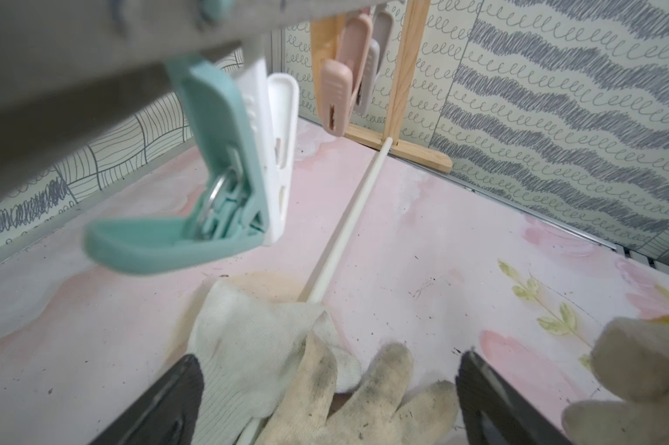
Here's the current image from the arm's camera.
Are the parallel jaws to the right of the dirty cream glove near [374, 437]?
nope
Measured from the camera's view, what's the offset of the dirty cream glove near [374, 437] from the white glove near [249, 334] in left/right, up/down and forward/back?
96 millimeters to the right, 60 millimeters down and 24 millimeters back
